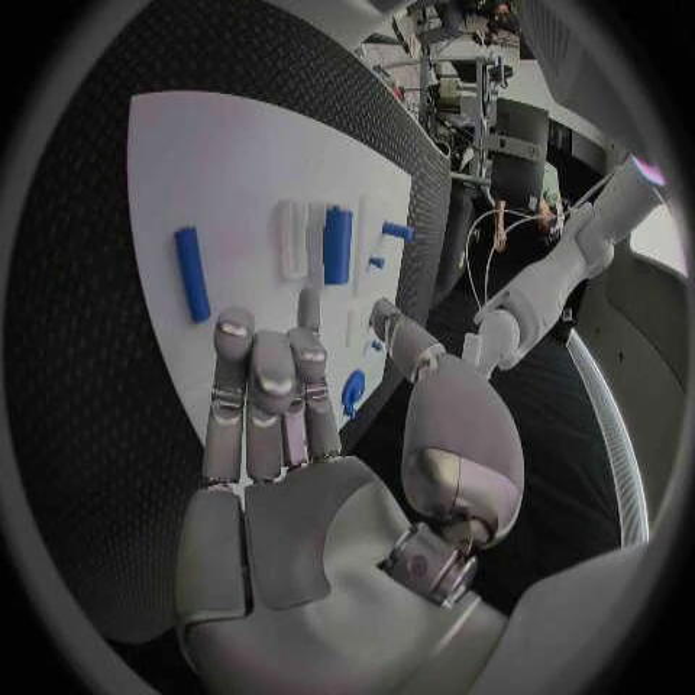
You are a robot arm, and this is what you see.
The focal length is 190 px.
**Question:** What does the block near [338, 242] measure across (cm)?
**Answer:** That'd be about 2.6 cm.

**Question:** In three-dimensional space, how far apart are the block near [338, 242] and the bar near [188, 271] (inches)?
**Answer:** The distance is about 5.0 in.

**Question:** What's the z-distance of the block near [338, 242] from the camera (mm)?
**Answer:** 171 mm or so.

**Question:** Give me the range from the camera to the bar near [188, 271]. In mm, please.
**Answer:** Maybe 92 mm.

